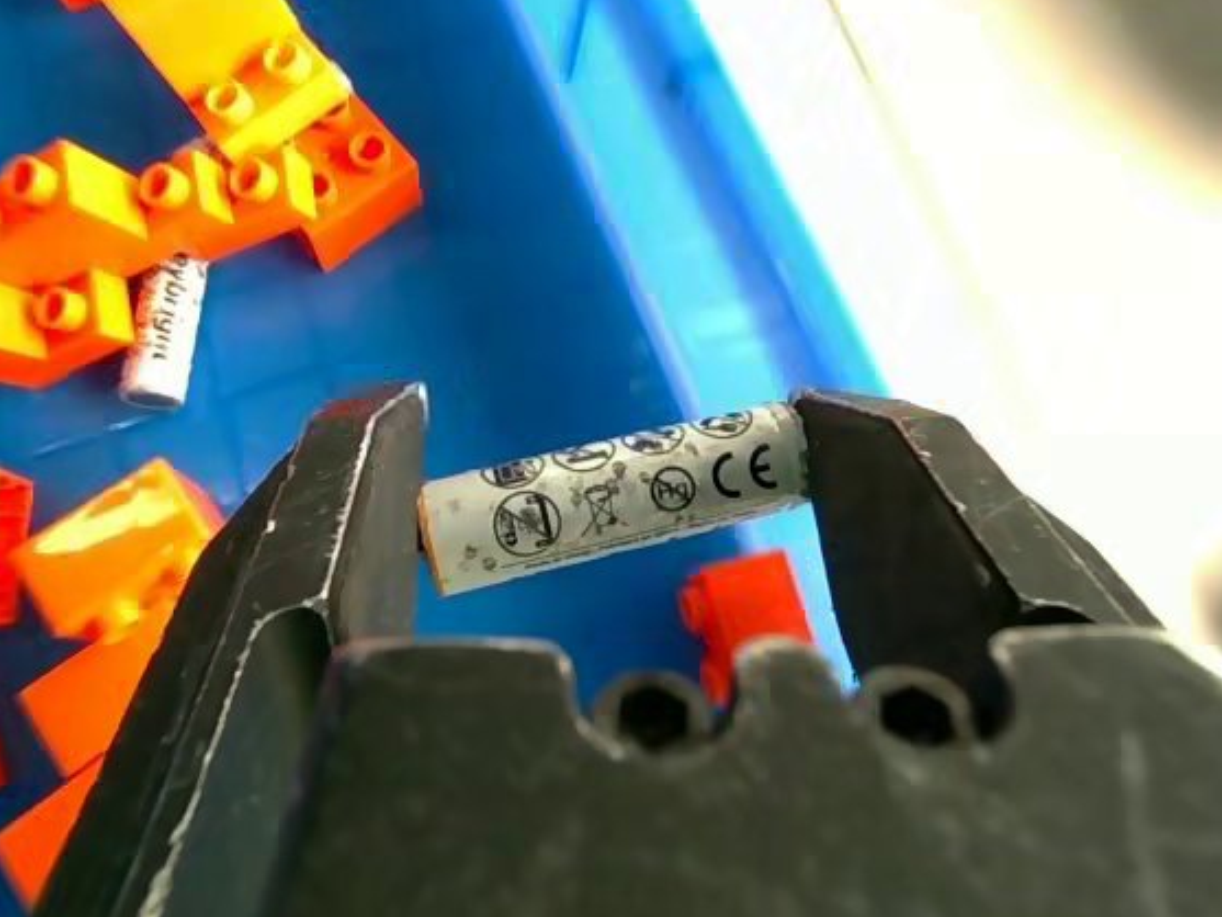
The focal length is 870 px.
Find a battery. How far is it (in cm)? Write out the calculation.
Position in the image: (613, 496)
Opposite edges: (424, 542), (803, 447)
Size in the image = √((803 − 424)² + (542 − 447)²) = 391 px
True size ≈ 4.7 cm
Distance from the camera = focal length × true size / size in the image = 870 × 4.7 / 391 = 10.5 cm
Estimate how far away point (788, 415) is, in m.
0.108
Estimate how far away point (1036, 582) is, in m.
0.062
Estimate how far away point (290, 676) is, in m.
0.063
